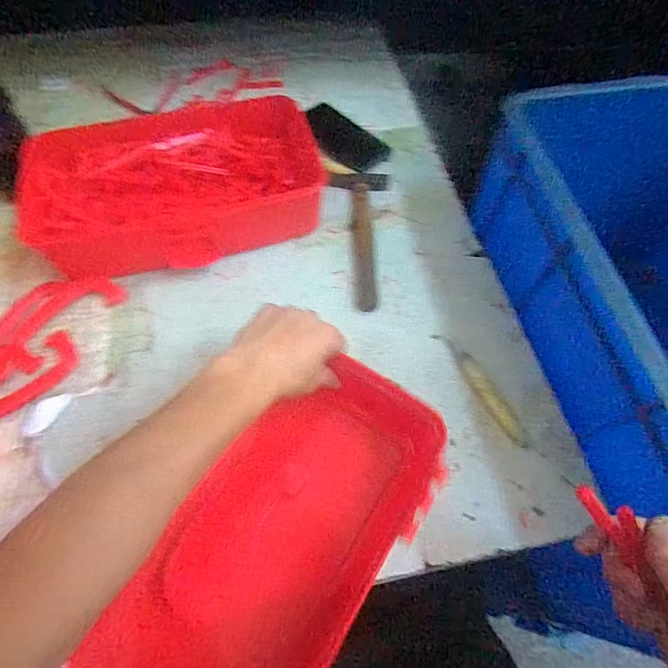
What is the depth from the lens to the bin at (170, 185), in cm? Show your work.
Edges: (17, 222), (323, 166)
Actual span parallel to the image plane ≈ 41.1 cm
Span in pixels = √((323 - 17)² + (222 - 166)²) = 311 px
Focal length ≈ 420 px
Depth = focal length × actual span / span in pixels = 420 × 41.1 / 311 = 55.5 cm
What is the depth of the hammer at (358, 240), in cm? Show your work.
Edges: (368, 173), (358, 310)
Actual span parallel to the image plane ≈ 18.2 cm
Span in pixels = √((368 - 358)² + (310 - 173)²) = 137 px
Depth = focal length × actual span / span in pixels = 420 × 18.2 / 137 = 55.8 cm
